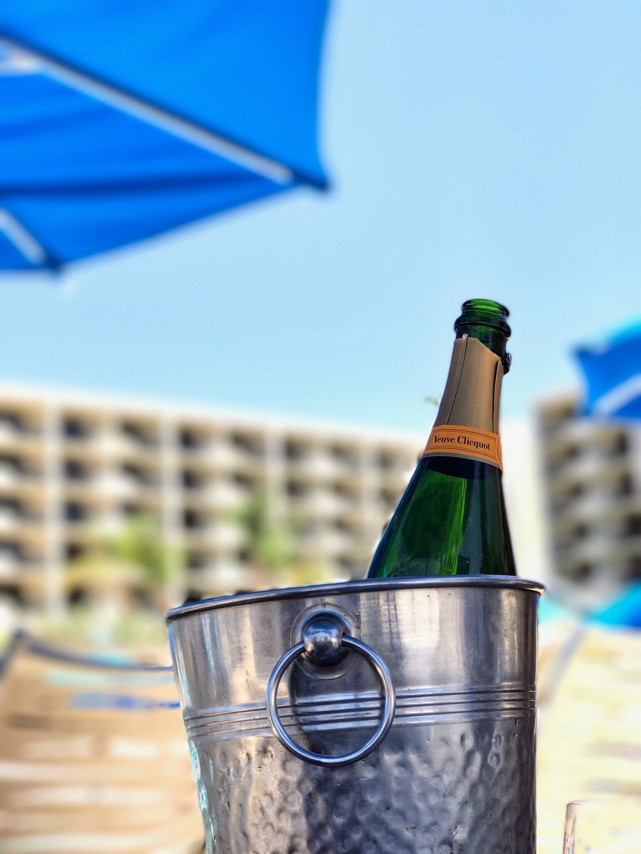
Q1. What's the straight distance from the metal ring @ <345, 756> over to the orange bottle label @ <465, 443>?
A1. approx. 190 mm

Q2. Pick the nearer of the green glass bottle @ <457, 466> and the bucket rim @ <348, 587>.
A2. the bucket rim

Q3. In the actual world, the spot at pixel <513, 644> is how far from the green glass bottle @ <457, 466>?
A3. approx. 152 mm

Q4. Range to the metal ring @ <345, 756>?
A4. approx. 692 mm

